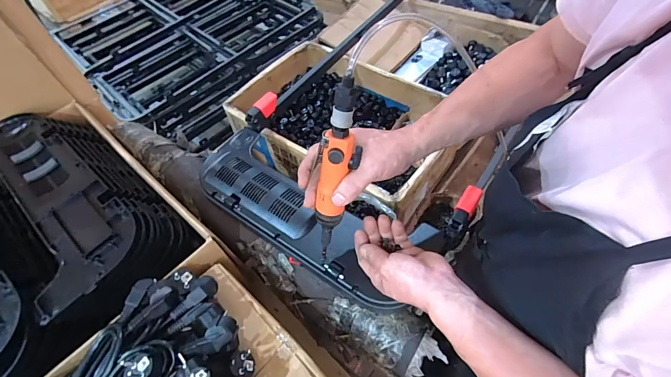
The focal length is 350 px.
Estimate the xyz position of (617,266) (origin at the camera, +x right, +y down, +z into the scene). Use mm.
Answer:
(199, 55, 245)

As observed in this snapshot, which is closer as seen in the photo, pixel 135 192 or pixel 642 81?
pixel 642 81

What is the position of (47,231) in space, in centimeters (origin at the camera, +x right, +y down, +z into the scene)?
(-45.3, 6.8, 54.5)

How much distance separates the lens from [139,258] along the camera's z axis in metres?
0.53

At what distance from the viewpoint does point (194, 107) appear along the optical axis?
148.9 cm

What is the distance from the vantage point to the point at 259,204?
61.8 centimetres

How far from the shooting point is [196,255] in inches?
21.02

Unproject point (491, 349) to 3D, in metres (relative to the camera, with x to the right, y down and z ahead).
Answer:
(0.170, 0.175, 0.377)

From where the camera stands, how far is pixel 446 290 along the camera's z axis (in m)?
0.42

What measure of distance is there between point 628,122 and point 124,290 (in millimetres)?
621

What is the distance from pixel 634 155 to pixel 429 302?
0.26 m

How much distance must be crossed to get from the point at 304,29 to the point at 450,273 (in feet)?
5.08

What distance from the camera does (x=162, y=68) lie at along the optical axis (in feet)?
5.92

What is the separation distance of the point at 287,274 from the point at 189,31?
1621mm

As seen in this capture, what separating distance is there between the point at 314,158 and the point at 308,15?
4.698ft

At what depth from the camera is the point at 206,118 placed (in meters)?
1.54

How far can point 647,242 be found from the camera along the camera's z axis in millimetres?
227

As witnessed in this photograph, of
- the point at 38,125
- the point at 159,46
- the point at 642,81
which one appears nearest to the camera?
the point at 642,81

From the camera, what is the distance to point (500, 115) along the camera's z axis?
0.46m

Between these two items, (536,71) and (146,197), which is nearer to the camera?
(536,71)

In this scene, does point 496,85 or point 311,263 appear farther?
point 311,263

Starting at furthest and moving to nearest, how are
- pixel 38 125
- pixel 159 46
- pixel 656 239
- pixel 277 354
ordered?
pixel 159 46, pixel 38 125, pixel 277 354, pixel 656 239

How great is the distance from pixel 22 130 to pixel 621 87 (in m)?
0.94
